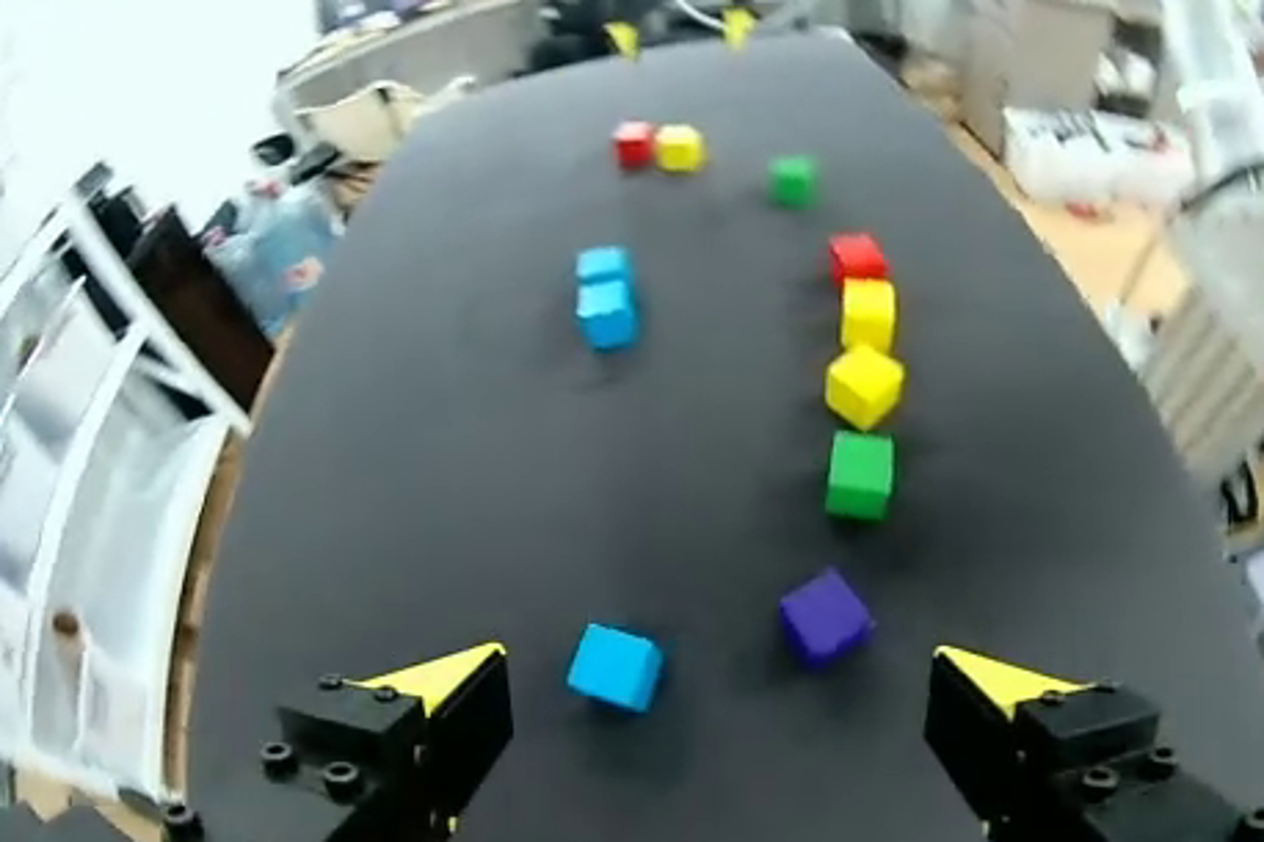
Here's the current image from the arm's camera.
Compared with the blue cube located at (614, 666), is the yellow cube located at (865, 382) on the right or the left in the picture?
right
Is the purple cube located at (829, 622) narrow enough for the jaws at an opening of 1.4 cm? True or false?
false
In screen terms, is the yellow cube located at (865, 382) up or down from the blue cube located at (614, 666)?
up
If the robot picked up the blue cube located at (614, 666) and carried it over to the green cube located at (859, 487), would it move up or down in the image?
up
To end up at the blue cube located at (614, 666), should the green cube located at (859, 487) be nudged left or right?
left
